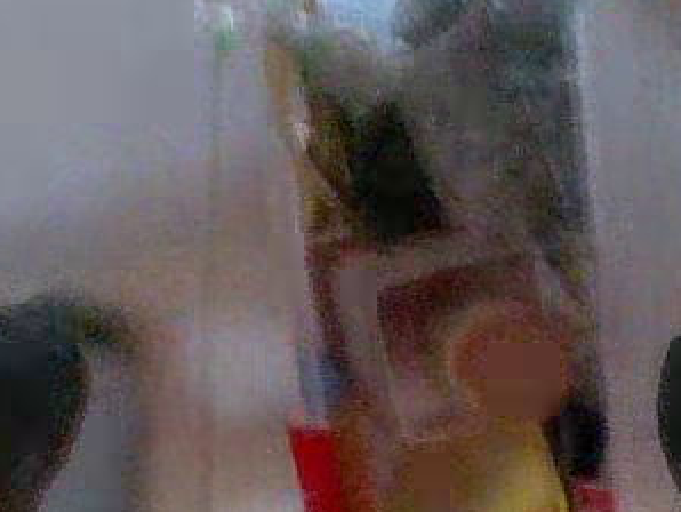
- Distance of point (85, 126) from the lens?
Options: 0.62 m | 1.14 m
- 0.62 m
- Range to point (147, 371)?
Options: 1.35 m | 0.63 m | 0.29 m
- 0.63 m
- Is point (206, 364) nearer than 0.5 m to the camera or not?
Options: No | Yes
- No
- What is the depth value of point (177, 385)?
Options: 0.18 m | 0.64 m | 0.34 m
- 0.64 m
- How far does the camera sit from point (138, 264)?
Options: 1.02 m | 0.63 m | 0.24 m | 0.39 m
- 0.63 m
- Is point (215, 421) in excess of 0.3 m from the lens?
Options: No | Yes
- Yes
- I'd like the distance from the camera to point (101, 316).
Options: 0.63 m | 0.89 m | 1.83 m | 1.28 m
- 0.63 m
- What's the straight distance from point (101, 316) over to point (215, 421)?
Options: 0.11 m | 0.06 m
- 0.11 m
